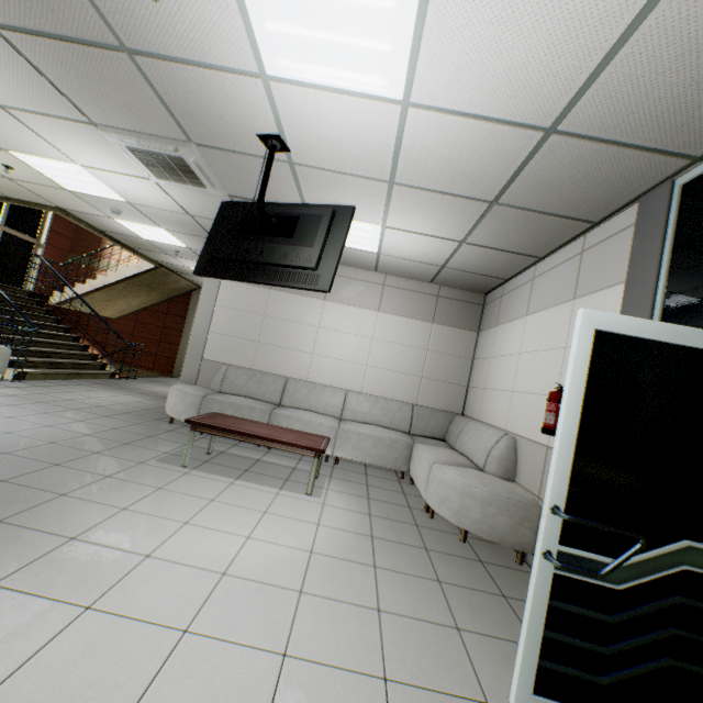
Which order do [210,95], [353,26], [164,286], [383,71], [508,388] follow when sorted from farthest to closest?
[164,286], [508,388], [210,95], [383,71], [353,26]

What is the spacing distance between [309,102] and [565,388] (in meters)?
2.59

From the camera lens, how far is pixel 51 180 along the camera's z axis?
529 cm

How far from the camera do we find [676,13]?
1580mm

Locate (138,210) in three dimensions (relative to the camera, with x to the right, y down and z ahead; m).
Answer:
(-3.51, -2.33, 5.81)

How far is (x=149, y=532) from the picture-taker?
2510 millimetres

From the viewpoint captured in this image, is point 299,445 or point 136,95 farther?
point 299,445

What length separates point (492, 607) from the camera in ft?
8.14

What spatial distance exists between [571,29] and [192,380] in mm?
6386

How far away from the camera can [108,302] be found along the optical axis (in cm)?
1098

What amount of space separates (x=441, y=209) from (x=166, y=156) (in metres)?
2.95

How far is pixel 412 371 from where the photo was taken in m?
6.28

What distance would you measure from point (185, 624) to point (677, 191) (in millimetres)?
4149

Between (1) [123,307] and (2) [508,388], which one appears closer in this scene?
(2) [508,388]

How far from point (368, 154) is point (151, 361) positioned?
1202cm

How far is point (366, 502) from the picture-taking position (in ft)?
13.2

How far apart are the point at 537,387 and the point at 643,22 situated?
9.98ft

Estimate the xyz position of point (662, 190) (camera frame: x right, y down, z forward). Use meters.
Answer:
(2.34, -1.21, 2.64)

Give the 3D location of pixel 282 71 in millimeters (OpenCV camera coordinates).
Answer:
(-462, -1881, 2365)

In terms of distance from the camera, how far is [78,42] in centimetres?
251

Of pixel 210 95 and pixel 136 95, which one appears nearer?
pixel 210 95

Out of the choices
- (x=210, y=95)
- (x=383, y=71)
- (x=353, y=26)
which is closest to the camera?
(x=353, y=26)

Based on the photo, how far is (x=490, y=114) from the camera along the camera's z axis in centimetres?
235
